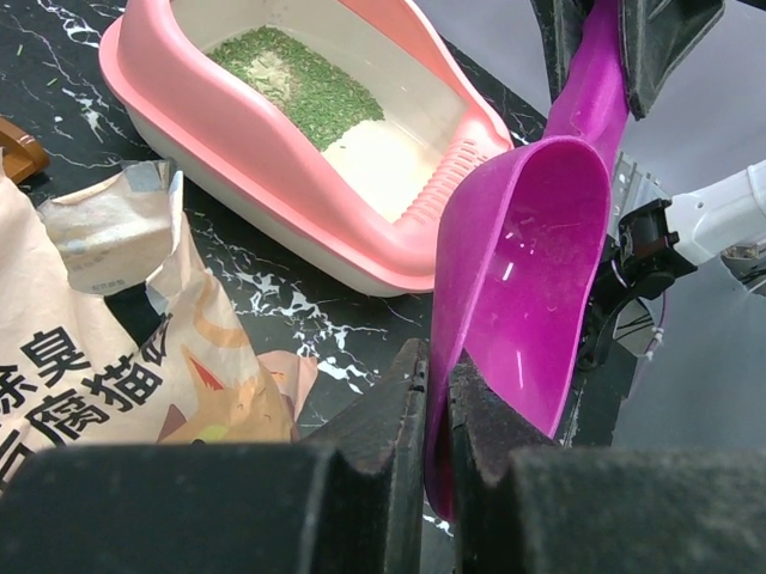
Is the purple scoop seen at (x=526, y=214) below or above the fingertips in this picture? The purple scoop seen at (x=526, y=214) appears above the fingertips in the picture.
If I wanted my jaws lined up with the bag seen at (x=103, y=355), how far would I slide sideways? Around 15.0cm left.
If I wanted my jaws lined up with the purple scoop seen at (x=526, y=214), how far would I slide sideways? Around 3.1cm right.
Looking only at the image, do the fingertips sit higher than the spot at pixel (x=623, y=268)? No.
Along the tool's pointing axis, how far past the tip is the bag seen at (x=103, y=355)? Looks like 4.3cm.
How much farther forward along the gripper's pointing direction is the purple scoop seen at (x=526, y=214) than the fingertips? About 5.5cm.
